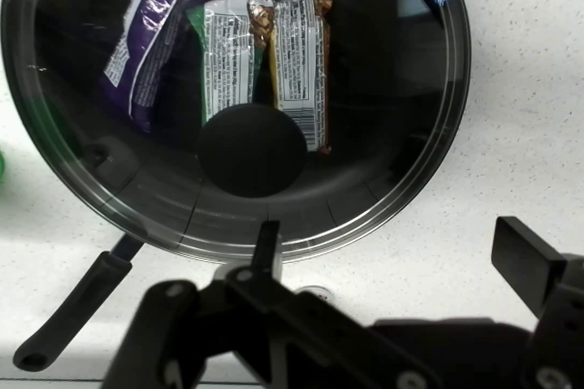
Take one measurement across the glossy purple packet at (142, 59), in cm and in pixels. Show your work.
Physical size ≈ 3.4 cm
Opposite edges: (113, 51), (162, 65)
Size in pixels = √((162 - 113)² + (65 - 51)²) = 51 px
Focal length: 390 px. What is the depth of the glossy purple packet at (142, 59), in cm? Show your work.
Depth = focal length · physical size / size in pixels = 390 · 3.4 / 51 = 26.0 cm
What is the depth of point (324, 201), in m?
0.36
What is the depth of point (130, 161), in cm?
31.6
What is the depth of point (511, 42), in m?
0.31
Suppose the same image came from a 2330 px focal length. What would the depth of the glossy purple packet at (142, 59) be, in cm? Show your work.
Depth = focal length · physical size / size in pixels = 2330 · 3.4 / 51 = 155.3 cm
